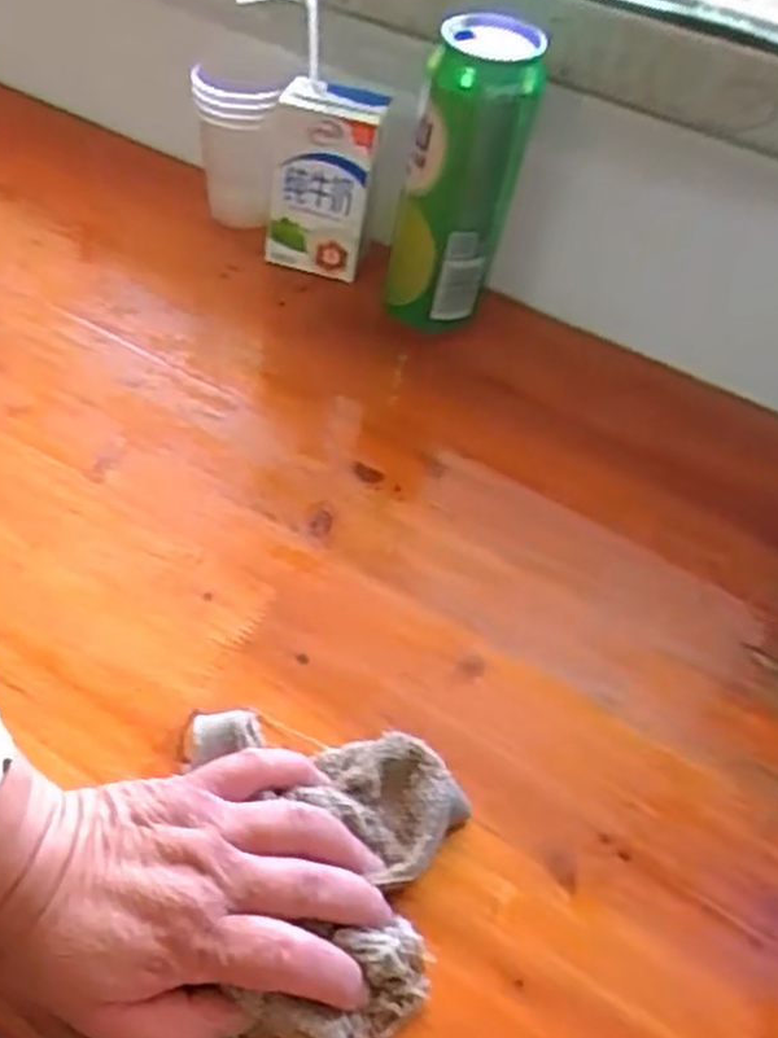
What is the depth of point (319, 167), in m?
0.589
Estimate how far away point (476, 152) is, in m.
0.517
